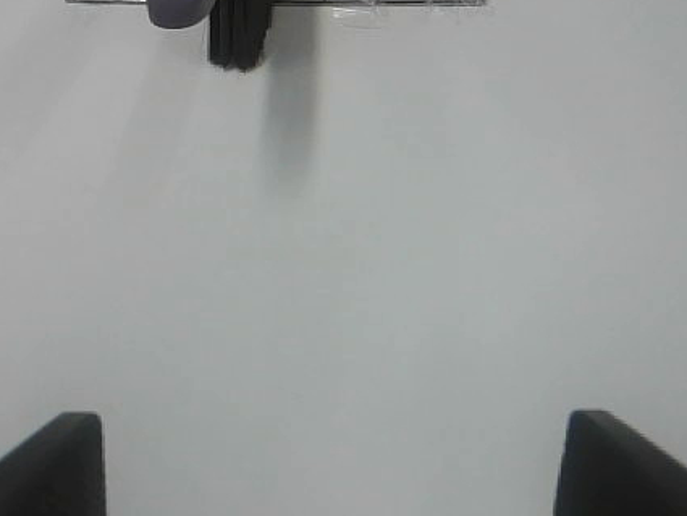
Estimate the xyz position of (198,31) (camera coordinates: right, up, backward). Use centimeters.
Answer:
(-9.9, 15.3, -54.8)

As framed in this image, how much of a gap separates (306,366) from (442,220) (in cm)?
11.7

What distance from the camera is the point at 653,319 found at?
40.2 cm

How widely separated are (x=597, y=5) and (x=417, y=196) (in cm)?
22.3

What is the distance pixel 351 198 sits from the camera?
454 mm

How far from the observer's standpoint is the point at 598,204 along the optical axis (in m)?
0.450

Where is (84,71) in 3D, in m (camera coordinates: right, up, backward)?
(-0.167, 0.120, -0.521)

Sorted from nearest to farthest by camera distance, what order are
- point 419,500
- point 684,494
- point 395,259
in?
point 684,494, point 419,500, point 395,259

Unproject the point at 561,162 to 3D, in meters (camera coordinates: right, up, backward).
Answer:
(0.126, 0.055, -0.471)

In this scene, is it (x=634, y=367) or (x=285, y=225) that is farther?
(x=285, y=225)

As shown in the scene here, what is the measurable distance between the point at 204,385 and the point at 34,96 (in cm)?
24.2

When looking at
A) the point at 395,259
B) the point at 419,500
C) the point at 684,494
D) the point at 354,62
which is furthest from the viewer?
the point at 354,62

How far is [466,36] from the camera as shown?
0.546m

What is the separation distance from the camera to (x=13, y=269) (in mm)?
421

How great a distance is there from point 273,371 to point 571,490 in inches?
10.90

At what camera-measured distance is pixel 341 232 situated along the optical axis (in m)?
0.438

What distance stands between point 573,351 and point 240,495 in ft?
0.558

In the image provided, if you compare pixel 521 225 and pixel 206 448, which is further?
pixel 521 225

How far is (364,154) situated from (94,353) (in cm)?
19.1

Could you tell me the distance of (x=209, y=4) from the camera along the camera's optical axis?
36.0cm

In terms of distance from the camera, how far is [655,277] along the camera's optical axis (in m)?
0.418

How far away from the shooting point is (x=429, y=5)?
567 millimetres

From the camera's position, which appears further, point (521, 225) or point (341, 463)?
point (521, 225)
